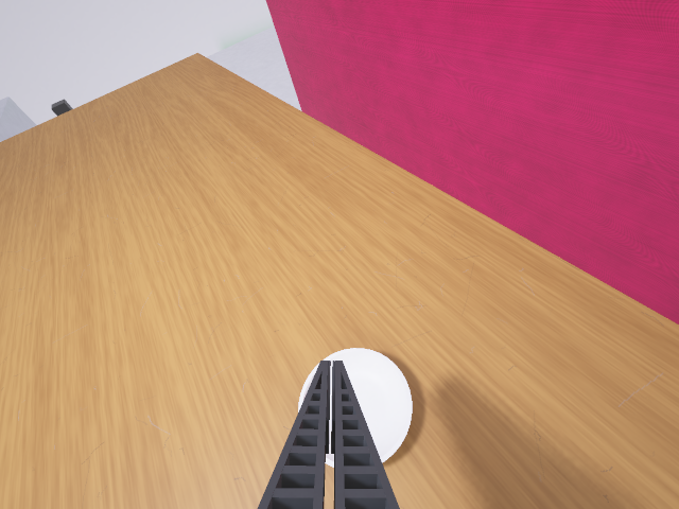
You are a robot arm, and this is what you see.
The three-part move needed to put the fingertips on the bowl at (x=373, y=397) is 3.1 cm right, 7.4 cm down and 7.1 cm forward.
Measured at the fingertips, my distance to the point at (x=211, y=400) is 17.6 cm.
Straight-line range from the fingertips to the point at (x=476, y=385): 14.0 cm.
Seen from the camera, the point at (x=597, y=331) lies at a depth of 24.8 cm.
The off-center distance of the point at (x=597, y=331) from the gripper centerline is 20.1 cm right.
